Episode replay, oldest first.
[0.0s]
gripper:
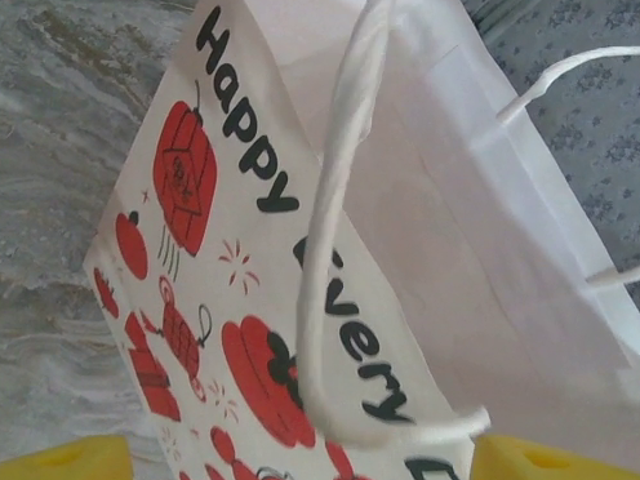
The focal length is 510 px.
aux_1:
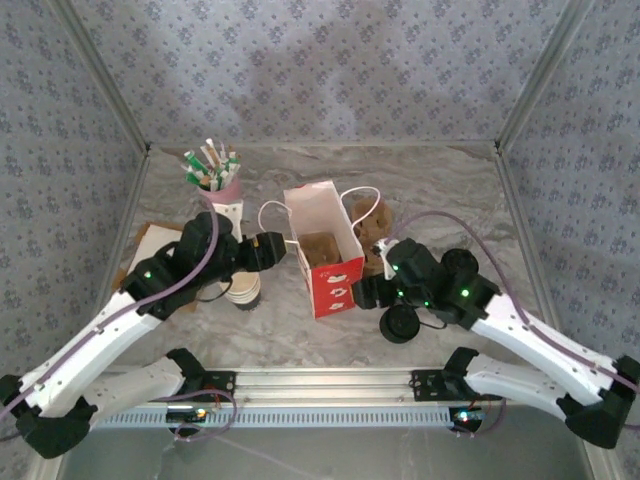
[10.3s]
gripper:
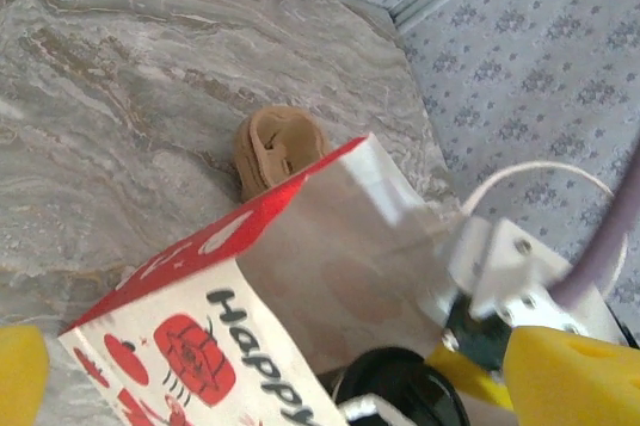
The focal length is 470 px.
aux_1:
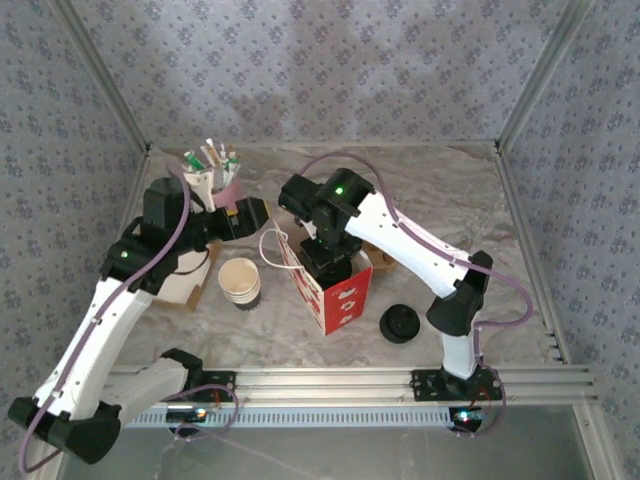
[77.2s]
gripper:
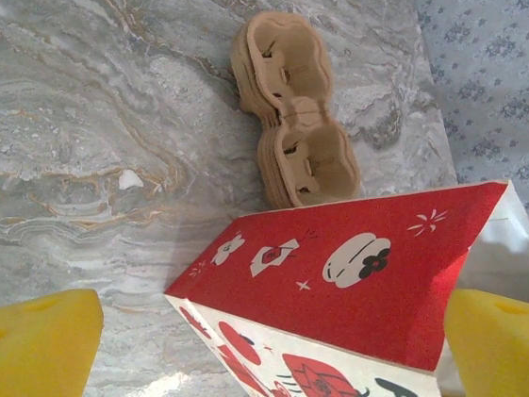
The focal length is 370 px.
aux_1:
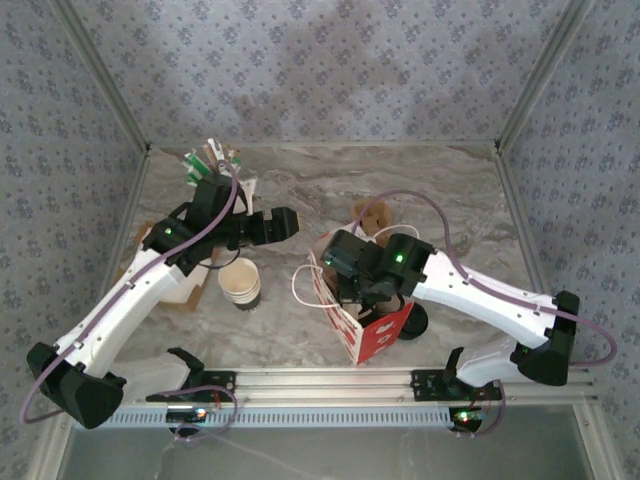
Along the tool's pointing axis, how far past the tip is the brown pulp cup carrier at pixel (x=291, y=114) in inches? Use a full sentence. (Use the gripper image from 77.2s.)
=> In the gripper's forward direction, the gap from the tips to the brown pulp cup carrier at pixel (x=291, y=114) measures 11.4 in.
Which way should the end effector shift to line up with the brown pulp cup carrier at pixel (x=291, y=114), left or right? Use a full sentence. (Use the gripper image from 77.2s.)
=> Measured against the claw, the brown pulp cup carrier at pixel (x=291, y=114) lies right.
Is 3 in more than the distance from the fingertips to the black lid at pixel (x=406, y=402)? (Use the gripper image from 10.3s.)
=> No.
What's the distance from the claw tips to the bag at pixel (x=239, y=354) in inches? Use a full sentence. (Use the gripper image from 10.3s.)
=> The straight-line distance between the gripper tips and the bag at pixel (x=239, y=354) is 4.0 in.
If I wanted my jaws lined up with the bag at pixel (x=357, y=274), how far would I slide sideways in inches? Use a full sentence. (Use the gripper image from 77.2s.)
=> In the left-right direction, the bag at pixel (x=357, y=274) is displaced from the claw by 1.7 in right.
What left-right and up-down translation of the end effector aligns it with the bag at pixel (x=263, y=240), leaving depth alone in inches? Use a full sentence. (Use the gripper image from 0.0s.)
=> The in-plane displacement between the gripper axis and the bag at pixel (x=263, y=240) amounts to 0.5 in left and 0.4 in up.
